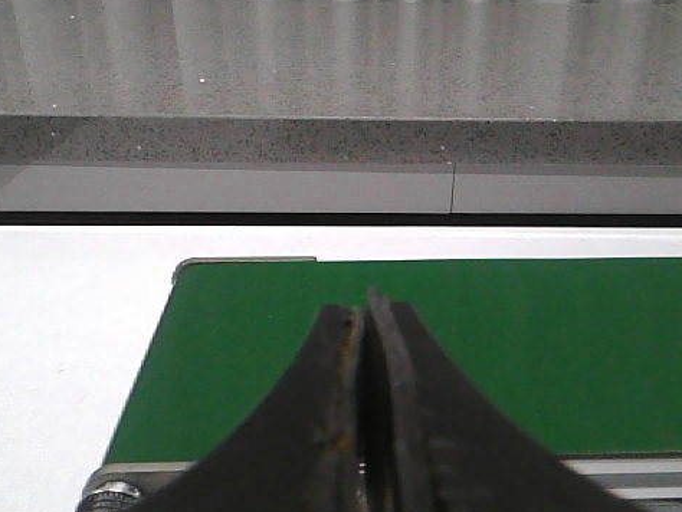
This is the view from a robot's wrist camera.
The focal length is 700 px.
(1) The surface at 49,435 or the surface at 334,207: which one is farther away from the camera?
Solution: surface at 334,207
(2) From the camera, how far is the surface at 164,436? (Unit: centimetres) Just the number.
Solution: 29
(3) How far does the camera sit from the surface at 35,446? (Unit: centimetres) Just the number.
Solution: 38
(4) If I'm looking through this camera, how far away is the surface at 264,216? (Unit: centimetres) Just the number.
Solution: 61
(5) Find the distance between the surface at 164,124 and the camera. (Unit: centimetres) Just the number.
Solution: 56
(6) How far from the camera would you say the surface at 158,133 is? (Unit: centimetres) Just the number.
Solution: 56
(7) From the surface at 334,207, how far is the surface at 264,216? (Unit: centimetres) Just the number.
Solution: 6
